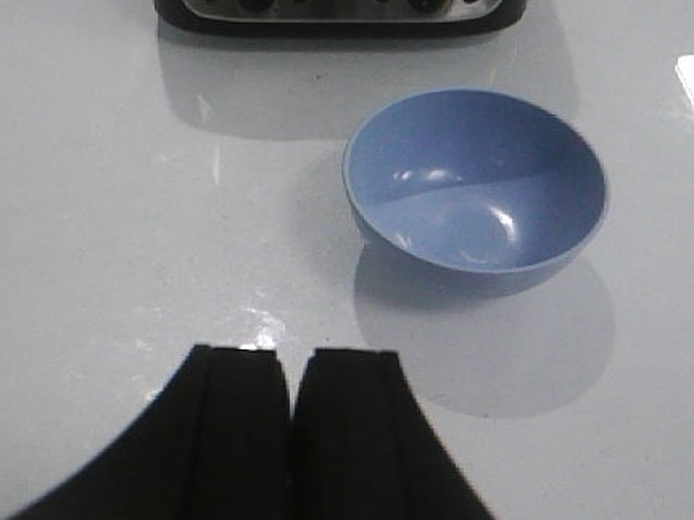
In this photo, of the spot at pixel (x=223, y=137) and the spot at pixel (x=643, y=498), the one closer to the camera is the spot at pixel (x=643, y=498).
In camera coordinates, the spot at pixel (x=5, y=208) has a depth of 461 millimetres.
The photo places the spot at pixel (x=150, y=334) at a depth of 409 millimetres.
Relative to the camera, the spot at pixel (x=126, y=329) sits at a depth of 411 millimetres.
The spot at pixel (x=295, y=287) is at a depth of 431 millimetres.
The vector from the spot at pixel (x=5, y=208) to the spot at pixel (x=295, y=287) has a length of 184 millimetres.
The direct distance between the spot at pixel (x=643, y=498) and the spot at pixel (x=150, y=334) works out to 246 millimetres.
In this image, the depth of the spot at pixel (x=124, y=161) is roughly 487 millimetres.
